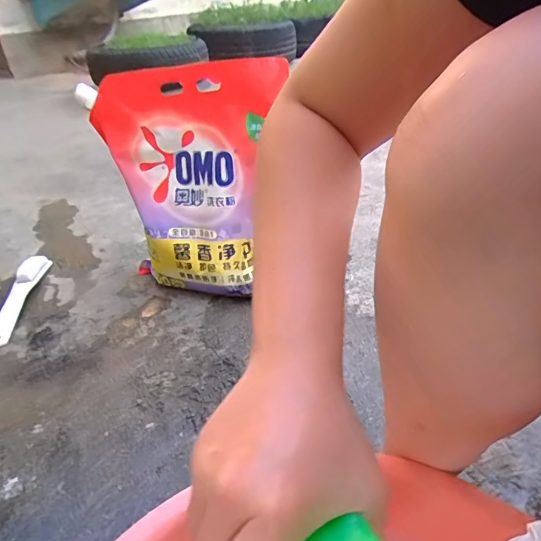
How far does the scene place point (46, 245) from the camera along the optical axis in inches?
37.19

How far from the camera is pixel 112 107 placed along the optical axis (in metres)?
0.673

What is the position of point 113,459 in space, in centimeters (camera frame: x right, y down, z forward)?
(-19.6, 23.6, 54.9)

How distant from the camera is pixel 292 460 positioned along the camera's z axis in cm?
20.3

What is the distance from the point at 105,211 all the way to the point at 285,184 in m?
0.870

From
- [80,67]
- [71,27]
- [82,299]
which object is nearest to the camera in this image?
[82,299]

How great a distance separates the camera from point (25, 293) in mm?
794

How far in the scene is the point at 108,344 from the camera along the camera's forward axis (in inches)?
27.80

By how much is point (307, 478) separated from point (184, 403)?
45.0 centimetres

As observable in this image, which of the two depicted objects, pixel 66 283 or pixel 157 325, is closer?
pixel 157 325

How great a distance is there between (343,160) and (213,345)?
1.493 feet

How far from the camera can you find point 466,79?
0.645 ft

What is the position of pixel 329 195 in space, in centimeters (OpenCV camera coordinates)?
(4.1, -5.2, 30.6)

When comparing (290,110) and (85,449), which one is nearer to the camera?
(290,110)

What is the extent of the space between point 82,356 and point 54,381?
5.4 centimetres

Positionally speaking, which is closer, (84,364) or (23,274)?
(84,364)

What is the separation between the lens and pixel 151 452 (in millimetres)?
560

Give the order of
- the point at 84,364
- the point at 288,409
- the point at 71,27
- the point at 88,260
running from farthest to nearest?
the point at 71,27 > the point at 88,260 > the point at 84,364 > the point at 288,409

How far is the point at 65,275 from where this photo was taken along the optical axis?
85.8 centimetres

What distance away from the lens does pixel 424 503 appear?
1.236 feet

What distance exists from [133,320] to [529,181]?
2.206 feet

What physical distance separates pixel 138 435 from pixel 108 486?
0.070m

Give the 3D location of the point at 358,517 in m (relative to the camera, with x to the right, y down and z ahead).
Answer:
(0.041, 0.115, 0.204)
